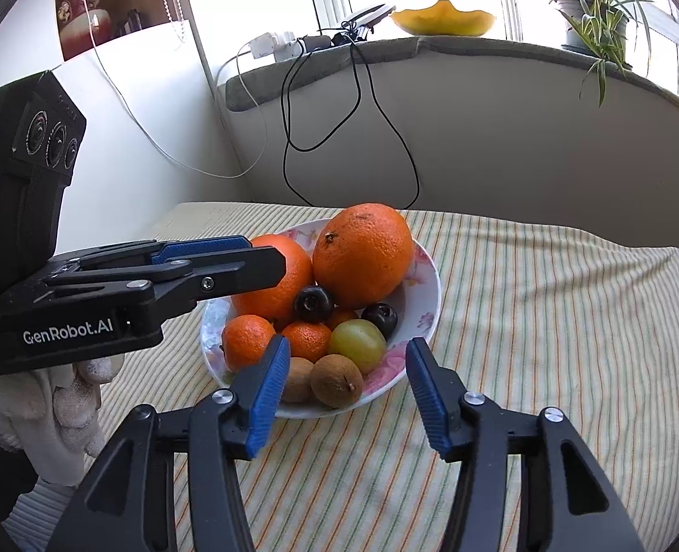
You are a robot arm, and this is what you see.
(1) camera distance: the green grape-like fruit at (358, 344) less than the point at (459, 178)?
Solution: yes
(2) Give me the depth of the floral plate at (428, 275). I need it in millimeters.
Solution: 187 mm
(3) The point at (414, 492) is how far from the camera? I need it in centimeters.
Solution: 11.5 cm
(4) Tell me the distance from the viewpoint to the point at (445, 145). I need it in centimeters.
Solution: 40.7 cm
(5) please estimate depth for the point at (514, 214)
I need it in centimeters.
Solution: 43.1 cm
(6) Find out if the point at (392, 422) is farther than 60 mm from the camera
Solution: yes
